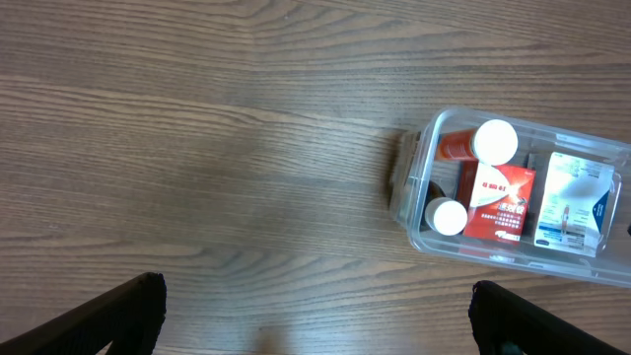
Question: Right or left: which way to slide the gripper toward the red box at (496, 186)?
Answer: Right, as far as I can tell.

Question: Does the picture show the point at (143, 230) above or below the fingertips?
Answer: The point at (143, 230) appears above the fingertips in the picture.

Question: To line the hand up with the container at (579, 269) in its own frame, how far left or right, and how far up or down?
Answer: The gripper should go 28.1 centimetres right and 16.5 centimetres down.

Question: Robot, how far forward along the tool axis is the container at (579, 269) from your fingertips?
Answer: Something like 19.1 centimetres.

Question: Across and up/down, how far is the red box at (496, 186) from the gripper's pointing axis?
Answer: The in-plane displacement from the gripper axis to the red box at (496, 186) amounts to 19.7 centimetres right and 9.0 centimetres down.

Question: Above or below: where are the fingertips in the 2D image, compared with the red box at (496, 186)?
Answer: The fingertips appear below the red box at (496, 186) in the 2D image.

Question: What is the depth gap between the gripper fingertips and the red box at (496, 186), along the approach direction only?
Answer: 24.0 centimetres more.

